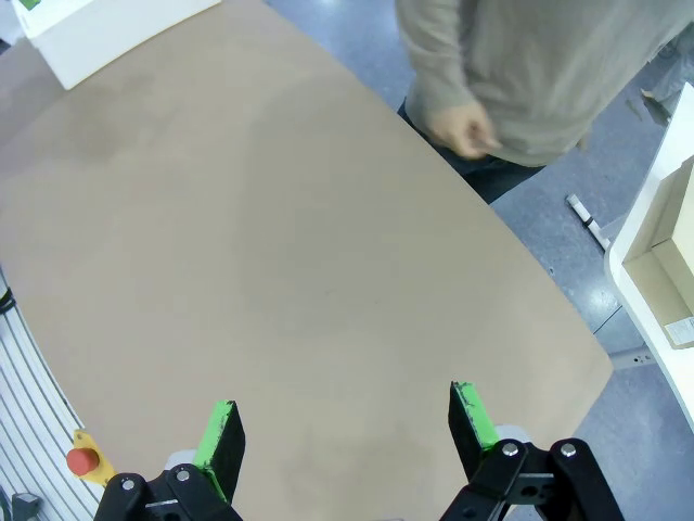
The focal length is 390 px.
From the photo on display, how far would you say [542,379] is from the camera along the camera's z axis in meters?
0.471

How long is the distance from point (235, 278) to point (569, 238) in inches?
65.71

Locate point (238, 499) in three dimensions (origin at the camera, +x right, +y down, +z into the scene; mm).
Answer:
(-122, 258, 378)

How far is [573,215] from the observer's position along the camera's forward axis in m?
1.672

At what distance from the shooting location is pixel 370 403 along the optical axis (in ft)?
1.420

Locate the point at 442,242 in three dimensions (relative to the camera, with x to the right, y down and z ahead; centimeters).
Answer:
(12.7, -3.6, 50.5)

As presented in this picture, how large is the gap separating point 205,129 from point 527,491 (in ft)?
1.796

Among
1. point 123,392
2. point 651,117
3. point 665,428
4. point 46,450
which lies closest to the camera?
point 123,392

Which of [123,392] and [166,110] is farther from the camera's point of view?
[166,110]

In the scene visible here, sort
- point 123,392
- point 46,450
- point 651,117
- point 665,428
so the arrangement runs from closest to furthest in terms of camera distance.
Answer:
point 123,392 → point 46,450 → point 665,428 → point 651,117

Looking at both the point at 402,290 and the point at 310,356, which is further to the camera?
the point at 402,290

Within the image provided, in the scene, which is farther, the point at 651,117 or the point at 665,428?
the point at 651,117

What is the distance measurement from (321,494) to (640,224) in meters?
0.690

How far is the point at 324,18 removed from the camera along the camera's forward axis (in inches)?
76.30

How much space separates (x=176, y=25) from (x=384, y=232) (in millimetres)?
528

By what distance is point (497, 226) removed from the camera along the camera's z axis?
525 mm

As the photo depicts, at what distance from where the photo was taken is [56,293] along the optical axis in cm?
40.9

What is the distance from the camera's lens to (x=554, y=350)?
1.593 ft

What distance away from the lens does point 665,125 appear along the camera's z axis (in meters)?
2.107

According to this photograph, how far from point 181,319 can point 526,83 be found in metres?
0.551

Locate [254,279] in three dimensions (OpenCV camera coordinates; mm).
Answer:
(-108, 11, 455)

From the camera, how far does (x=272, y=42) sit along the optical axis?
569 millimetres

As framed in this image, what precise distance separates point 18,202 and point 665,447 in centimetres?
252.9
